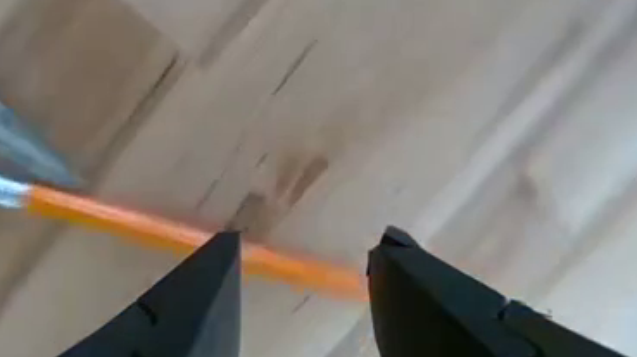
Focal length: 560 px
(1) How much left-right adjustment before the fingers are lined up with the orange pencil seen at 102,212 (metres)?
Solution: 0.051 m left
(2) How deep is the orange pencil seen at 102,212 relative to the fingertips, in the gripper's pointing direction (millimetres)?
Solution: 34 mm
